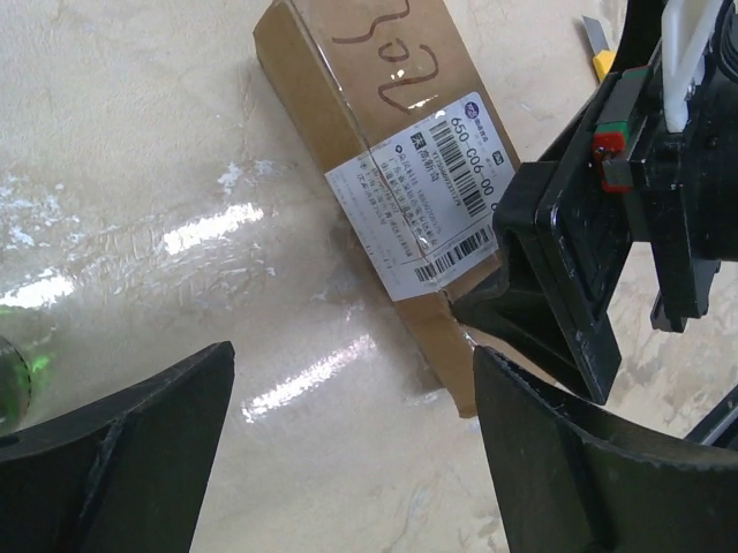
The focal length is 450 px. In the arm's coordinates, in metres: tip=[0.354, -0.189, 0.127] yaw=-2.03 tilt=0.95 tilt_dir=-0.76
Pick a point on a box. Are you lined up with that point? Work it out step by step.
Box: pixel (377, 85)
Where the gripper would land if lowered vertically: (280, 332)
Offset right in the image ≈ 0.026 m
Offset up in the image ≈ 0.114 m
Image right, in the arm's axes = (cos(yaw), sin(yaw)) = (cos(-2.03), sin(-2.03)) = (-0.443, -0.896)
Image up, in the arm's axes = (-sin(yaw), cos(yaw)) = (0.896, -0.443)
Move = offset right × image right + offset up × image up = 0.026 × (-0.443, -0.896) + 0.114 × (0.896, -0.443) = (0.091, -0.074) m
Target = tip + move = (0.354, -0.189) + (0.091, -0.074) = (0.445, -0.263) m
Length of the move = √(0.091² + (-0.074)²) = 0.117 m
Lined up (within 0.02 m)? 0.117 ≥ 0.02, so no
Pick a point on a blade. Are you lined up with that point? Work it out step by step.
Blade: pixel (595, 35)
Where the gripper would land if lowered vertically: (280, 332)
Offset right in the image ≈ 0.246 m
Offset up in the image ≈ 0.233 m
Image right, in the arm's axes = (cos(yaw), sin(yaw)) = (cos(-2.03), sin(-2.03)) = (-0.443, -0.896)
Image up, in the arm's axes = (-sin(yaw), cos(yaw)) = (0.896, -0.443)
Move = offset right × image right + offset up × image up = 0.246 × (-0.443, -0.896) + 0.233 × (0.896, -0.443) = (0.100, -0.324) m
Target = tip + move = (0.354, -0.189) + (0.100, -0.324) = (0.454, -0.513) m
Length of the move = √(0.100² + (-0.324)²) = 0.339 m
Lined up (within 0.02 m)? 0.339 ≥ 0.02, so no
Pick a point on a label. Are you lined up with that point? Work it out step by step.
Label: pixel (419, 198)
Where the gripper would land if lowered vertically: (280, 332)
Offset right in the image ≈ 0.050 m
Offset up in the image ≈ 0.066 m
Image right, in the arm's axes = (cos(yaw), sin(yaw)) = (cos(-2.03), sin(-2.03)) = (-0.443, -0.896)
Image up, in the arm's axes = (-sin(yaw), cos(yaw)) = (0.896, -0.443)
Move = offset right × image right + offset up × image up = 0.050 × (-0.443, -0.896) + 0.066 × (0.896, -0.443) = (0.037, -0.074) m
Target = tip + move = (0.354, -0.189) + (0.037, -0.074) = (0.391, -0.263) m
Length of the move = √(0.037² + (-0.074)²) = 0.083 m
Lined up (within 0.02 m)? 0.083 ≥ 0.02, so no
